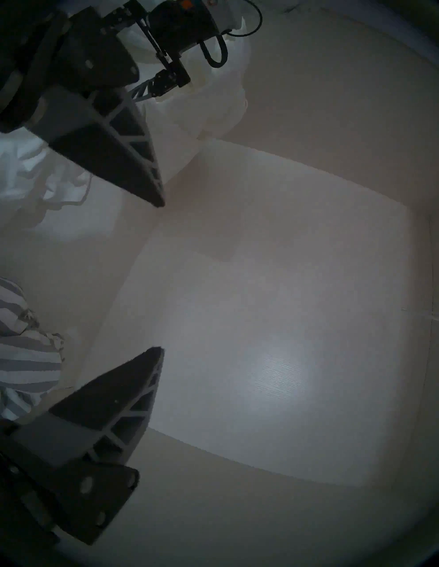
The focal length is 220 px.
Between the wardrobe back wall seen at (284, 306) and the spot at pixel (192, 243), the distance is 0.321 m.
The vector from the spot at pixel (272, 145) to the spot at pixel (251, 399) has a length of 0.812 m.
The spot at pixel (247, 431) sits 0.475 m from the camera.
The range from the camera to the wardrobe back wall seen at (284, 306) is 0.579 m.
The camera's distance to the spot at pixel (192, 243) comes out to 0.636 m.
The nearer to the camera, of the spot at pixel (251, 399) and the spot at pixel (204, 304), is the spot at pixel (251, 399).
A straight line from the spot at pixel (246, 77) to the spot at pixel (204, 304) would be 0.687 m long.
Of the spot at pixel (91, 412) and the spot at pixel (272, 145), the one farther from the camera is the spot at pixel (272, 145).
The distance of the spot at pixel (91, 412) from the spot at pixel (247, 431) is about 0.527 m.
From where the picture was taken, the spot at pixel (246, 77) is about 0.551 m away.
